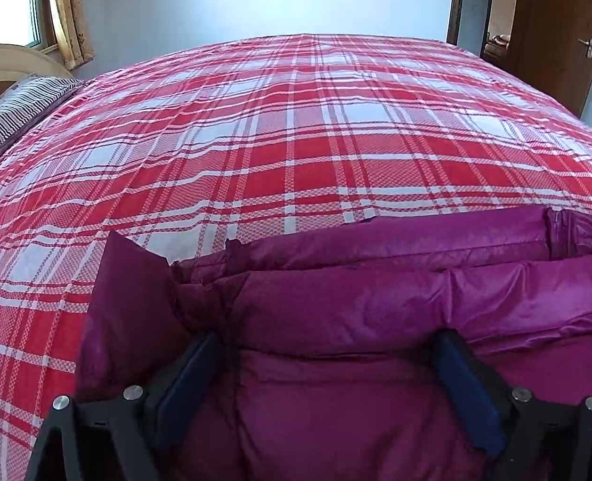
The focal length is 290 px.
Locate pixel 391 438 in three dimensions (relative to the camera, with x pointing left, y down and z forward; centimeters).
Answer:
(-3.5, 7.7, 8.9)

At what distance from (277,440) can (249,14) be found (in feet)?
6.870

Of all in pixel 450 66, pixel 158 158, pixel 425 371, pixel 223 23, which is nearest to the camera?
pixel 425 371

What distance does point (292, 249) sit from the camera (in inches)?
5.29

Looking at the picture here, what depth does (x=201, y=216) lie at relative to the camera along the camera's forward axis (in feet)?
0.632

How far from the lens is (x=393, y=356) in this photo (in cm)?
11.3

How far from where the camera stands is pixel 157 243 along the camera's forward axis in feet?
0.583

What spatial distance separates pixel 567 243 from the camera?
119mm

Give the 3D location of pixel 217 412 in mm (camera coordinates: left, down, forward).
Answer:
(34, 70, 101)

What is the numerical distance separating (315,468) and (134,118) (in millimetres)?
452

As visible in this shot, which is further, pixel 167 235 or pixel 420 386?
pixel 167 235

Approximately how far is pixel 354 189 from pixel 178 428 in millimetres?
175

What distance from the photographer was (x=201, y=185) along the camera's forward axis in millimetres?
217

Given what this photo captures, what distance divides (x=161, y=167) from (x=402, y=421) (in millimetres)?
269

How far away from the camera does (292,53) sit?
1.837 feet

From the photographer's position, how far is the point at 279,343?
0.115 metres

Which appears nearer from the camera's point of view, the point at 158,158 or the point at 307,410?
the point at 307,410
